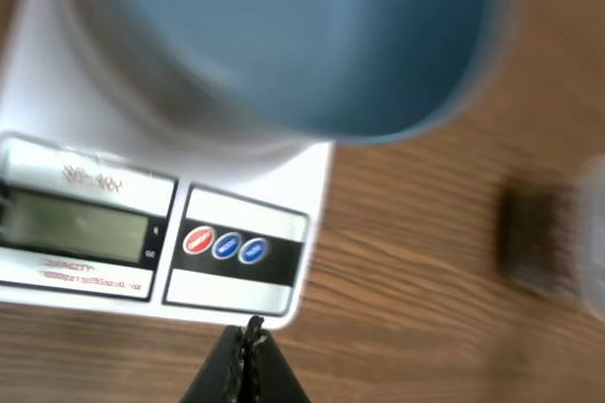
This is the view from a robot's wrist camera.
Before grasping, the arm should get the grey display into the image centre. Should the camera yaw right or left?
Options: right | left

left

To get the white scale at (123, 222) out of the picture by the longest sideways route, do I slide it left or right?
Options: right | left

right

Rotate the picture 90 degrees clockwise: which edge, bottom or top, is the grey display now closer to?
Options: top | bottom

top

